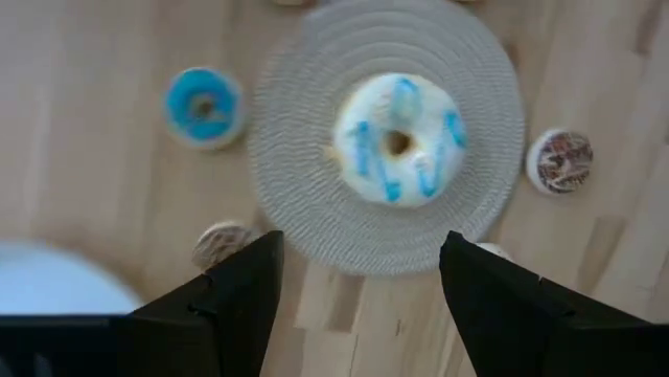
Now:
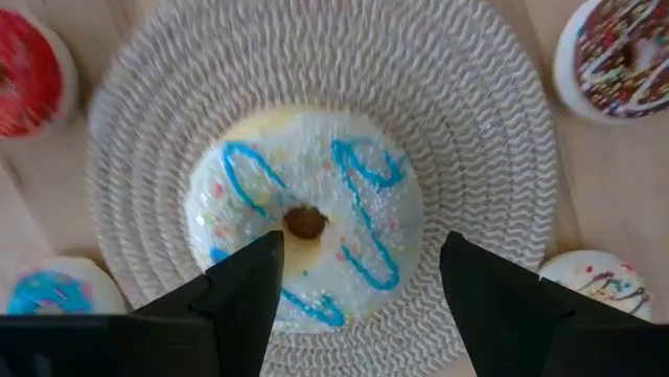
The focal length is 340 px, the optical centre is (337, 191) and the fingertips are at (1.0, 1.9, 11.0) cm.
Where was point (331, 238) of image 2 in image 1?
[418, 153]
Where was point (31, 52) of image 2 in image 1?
out of view
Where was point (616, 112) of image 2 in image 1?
[548, 182]
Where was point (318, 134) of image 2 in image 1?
[443, 102]
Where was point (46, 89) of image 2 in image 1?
out of view
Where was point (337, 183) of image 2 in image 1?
[438, 129]
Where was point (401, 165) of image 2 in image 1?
[464, 141]
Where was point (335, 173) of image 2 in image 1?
[441, 123]
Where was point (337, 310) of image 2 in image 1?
[397, 192]
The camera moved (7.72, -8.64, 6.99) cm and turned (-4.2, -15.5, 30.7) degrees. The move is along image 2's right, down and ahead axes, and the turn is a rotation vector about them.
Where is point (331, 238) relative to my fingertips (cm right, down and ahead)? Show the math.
In image 1: (418, 153)
Lens distortion: small
With the camera's turn undone = (418, 153) rotated by (4.2, 15.5, -30.7) degrees = (479, 57)
Shift in y = 57 − 238 = -181 px
Pixels from centre = 57 − 191 = -134 px
Depth = (focal length × move down − pixels from centre × move ahead) ÷ shift = (340 × (-8.64) − (-134) × 6.99) ÷ (-181) = (-2937.6 − (-936.66)) ÷ (-181) = -2000.94 ÷ (-181) = 11.1 cm
Right of the camera = (x − centre x) × depth ÷ focal length = (331 − 337) × 11.1 ÷ 340 = -0.2 cm
Down from the camera = (y − centre y) × depth ÷ focal length = (238 − 191) × 11.1 ÷ 340 = 1.5 cm
From the fingertips = (right, down, depth) − fingertips = (-0.2, 1.5, 11.1) − (1.0, 1.9, 11.0) = (-1.2, -0.4, 0.1) cm
Is that point where the fingertips would close? yes
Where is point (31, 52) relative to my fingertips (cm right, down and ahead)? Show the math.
In image 1: out of view, so can't triangulate
Depth by eye ≈ 12.3 cm
Right of the camera = (x − centre x) × depth ÷ focal length = (31 − 337) × 12.3 ÷ 340 = -11.1 cm
Down from the camera = (y − centre y) × depth ÷ focal length = (52 − 191) × 12.3 ÷ 340 = -5.0 cm
From the fingertips = (right, down, depth) − fingertips = (-11.1, -5.0, 12.3) − (1.0, 1.9, 11.0) = (-12.1, -6.9, 1.3) cm
Is that point where the fingertips would close? no
